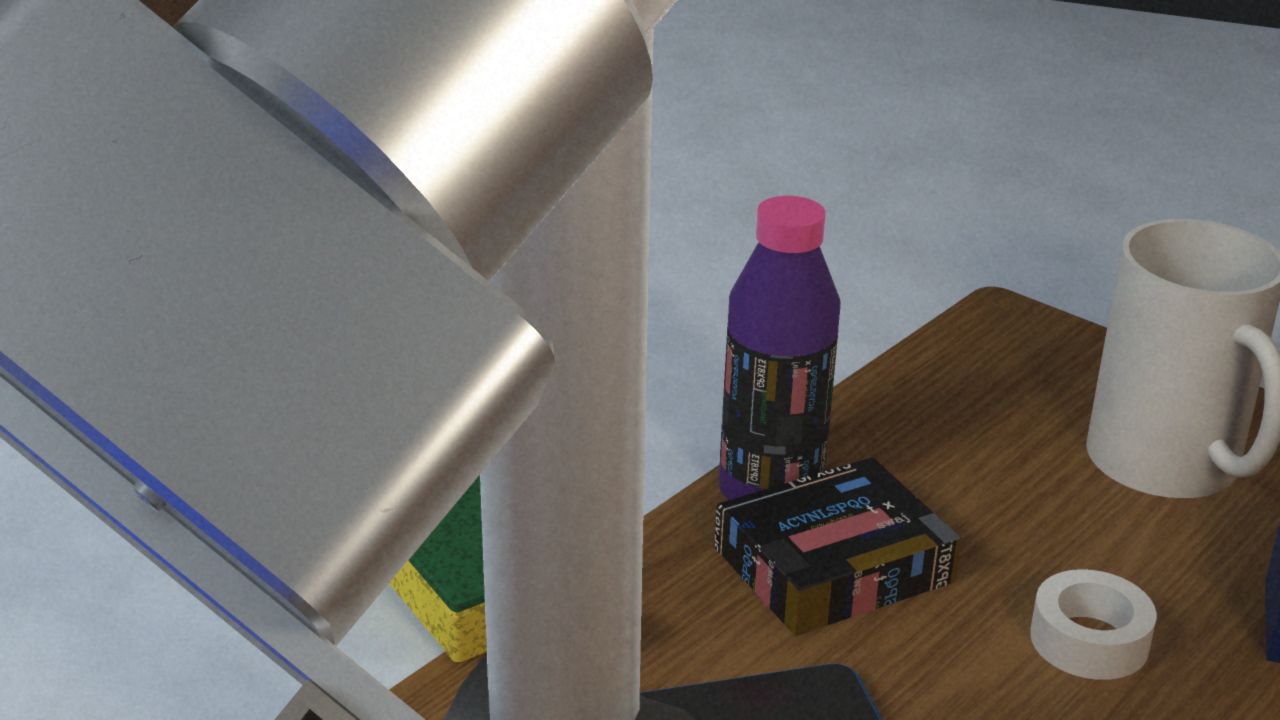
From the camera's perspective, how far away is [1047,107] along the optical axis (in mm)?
1289

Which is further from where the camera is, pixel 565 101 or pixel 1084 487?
pixel 1084 487

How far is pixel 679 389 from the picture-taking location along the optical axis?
967 mm

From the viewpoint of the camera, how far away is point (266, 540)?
0.246 meters

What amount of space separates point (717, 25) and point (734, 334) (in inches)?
24.30

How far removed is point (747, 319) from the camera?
2.709 ft

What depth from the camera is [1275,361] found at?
2.713ft

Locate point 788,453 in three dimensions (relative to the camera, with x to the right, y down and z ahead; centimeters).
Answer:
(6.8, 4.3, 85.5)

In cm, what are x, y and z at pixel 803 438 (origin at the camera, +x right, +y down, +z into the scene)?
(7.5, 3.6, 85.3)

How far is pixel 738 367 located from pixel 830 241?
288 millimetres

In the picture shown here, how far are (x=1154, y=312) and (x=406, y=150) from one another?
2.143 feet

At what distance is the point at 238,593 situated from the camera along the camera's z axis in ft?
0.835

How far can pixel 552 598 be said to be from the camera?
52.6 cm

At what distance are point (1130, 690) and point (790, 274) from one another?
228mm

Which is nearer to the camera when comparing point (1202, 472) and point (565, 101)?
point (565, 101)

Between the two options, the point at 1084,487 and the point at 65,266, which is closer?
the point at 65,266

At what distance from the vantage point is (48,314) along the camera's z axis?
0.818 feet
